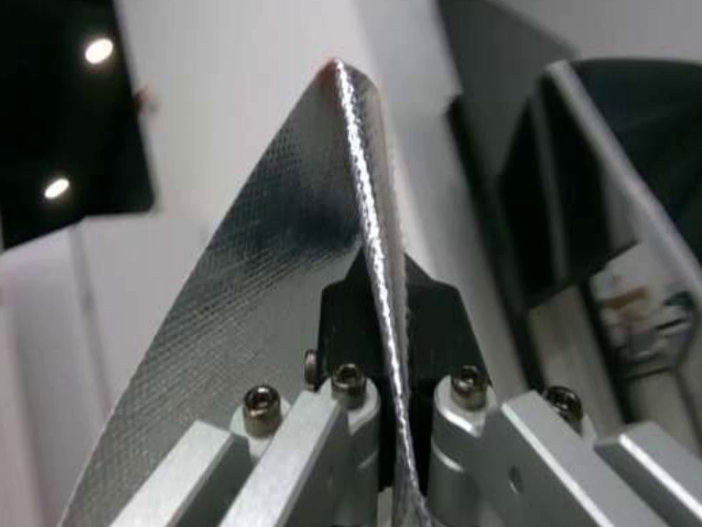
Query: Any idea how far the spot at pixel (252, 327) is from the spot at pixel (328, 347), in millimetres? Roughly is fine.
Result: Roughly 57 mm.
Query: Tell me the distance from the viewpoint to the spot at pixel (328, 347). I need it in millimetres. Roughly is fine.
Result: The depth is 101 mm.
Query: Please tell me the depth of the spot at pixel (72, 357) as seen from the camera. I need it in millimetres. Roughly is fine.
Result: I'd say 1196 mm.
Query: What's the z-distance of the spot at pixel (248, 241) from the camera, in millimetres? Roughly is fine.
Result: 142 mm or so.
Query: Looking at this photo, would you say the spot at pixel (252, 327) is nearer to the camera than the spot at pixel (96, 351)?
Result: Yes.
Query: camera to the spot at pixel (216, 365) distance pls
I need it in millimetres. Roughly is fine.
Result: Looks like 147 mm.
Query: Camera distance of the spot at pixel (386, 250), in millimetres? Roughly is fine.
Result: Its depth is about 105 mm.
